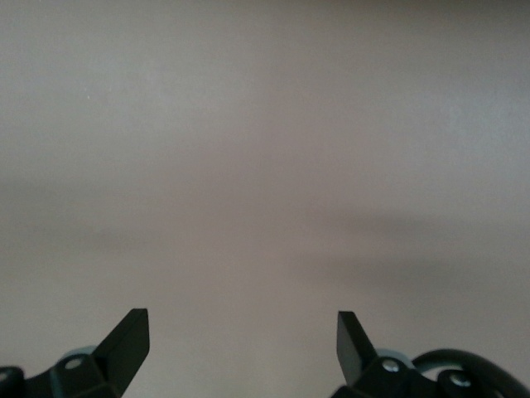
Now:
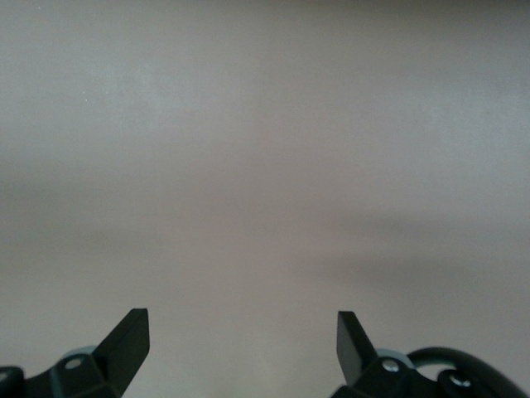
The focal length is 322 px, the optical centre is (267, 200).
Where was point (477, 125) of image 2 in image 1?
[497, 127]
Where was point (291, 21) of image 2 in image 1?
[304, 16]
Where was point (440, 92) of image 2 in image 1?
[460, 92]
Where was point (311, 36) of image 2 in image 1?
[325, 31]
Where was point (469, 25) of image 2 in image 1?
[491, 21]
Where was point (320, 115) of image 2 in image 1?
[333, 115]
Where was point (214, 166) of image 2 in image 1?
[221, 167]
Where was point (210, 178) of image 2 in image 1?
[217, 180]
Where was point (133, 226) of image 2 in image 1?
[136, 229]
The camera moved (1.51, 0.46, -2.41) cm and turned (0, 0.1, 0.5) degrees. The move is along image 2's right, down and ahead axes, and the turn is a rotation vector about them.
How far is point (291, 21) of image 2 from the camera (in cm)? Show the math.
Same point in image 1: (304, 16)
Lens distortion: small
With the camera's turn undone = (304, 16) rotated by (0, -0.1, -0.5) degrees = (302, 16)
Parallax in x = 302 - 291 = 11 px
Pixels from centre = 302 - 267 = 35 px
Depth = (focal length * move right - pixels from centre * move ahead) / parallax = (322 * 1.51 - 35 * (-2.41)) / 11 = (486.22 - (-84.35)) / 11 = 570.57 / 11 = 51.9 cm
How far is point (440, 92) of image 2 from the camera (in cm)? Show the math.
Same point in image 1: (460, 92)
Lens distortion: small
With the camera's turn undone = (460, 92) rotated by (0, -0.1, -0.5) degrees = (458, 90)
Parallax in x = 458 - 440 = 18 px
Pixels from centre = 458 - 267 = 191 px
Depth = (focal length * move right - pixels from centre * move ahead) / parallax = (322 * 1.51 - 191 * (-2.41)) / 18 = (486.22 - (-460.31)) / 18 = 946.53 / 18 = 52.6 cm
